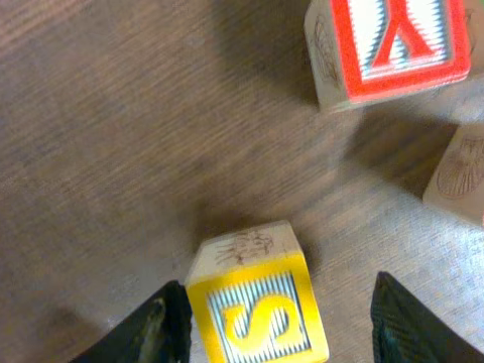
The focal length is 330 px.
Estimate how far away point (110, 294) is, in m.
0.112
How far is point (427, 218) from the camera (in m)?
0.114
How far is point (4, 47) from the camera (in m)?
0.101
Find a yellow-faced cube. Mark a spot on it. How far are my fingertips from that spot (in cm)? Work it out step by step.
Where the fingertips would meet: pixel (266, 298), depth ~ 9.5 cm
Yellow-faced cube: pixel (250, 292), depth ~ 8.1 cm
Forward = object depth - fingertip depth = 8.1 - 9.5 = -1.4 cm
Right of the fingertips ~ -0.4 cm
Down from the fingertips ~ -0.6 cm
Total distance = sqrt(forward**2 + right**2 + down**2) = sqrt((-1.4)**2 + (-0.4)**2 + (-0.6)**2) = 1.6 cm
